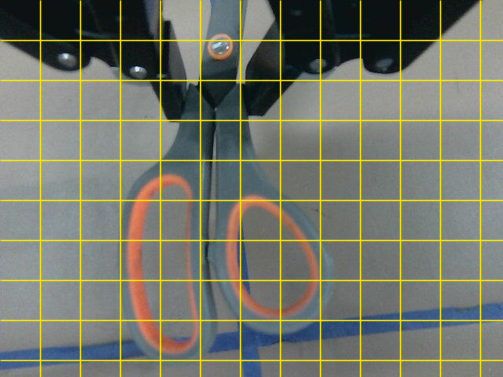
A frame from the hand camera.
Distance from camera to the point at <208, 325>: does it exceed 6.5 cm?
Yes
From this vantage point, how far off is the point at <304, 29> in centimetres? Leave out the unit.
8.6
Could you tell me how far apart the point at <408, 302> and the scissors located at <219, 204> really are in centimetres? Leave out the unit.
14.3
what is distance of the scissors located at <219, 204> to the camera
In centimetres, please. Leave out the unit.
13.3
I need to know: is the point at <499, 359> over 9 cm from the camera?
Yes
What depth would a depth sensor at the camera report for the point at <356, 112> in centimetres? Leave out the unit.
23.1
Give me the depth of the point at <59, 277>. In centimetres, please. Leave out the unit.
22.4
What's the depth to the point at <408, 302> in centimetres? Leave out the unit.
21.2
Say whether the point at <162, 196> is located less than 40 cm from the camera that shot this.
Yes
